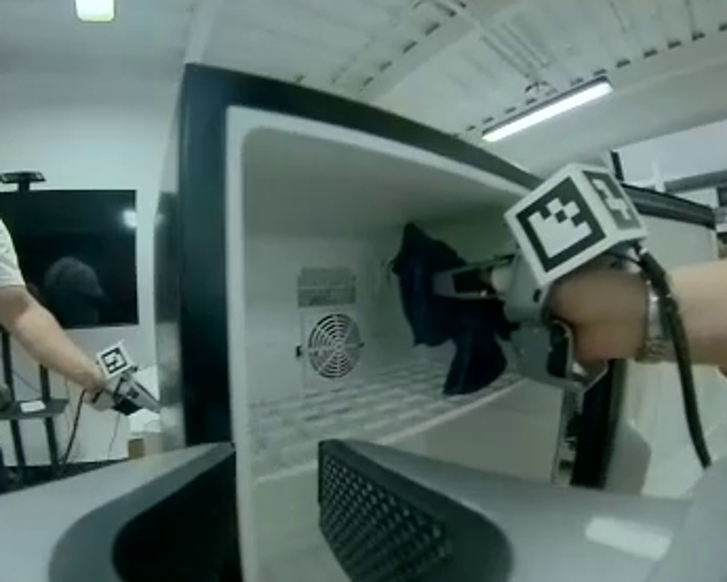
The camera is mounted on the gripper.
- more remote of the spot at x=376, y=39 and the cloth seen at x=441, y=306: the spot at x=376, y=39
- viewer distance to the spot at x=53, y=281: 1079 mm
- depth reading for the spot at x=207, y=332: 120 mm
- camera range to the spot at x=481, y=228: 412 mm
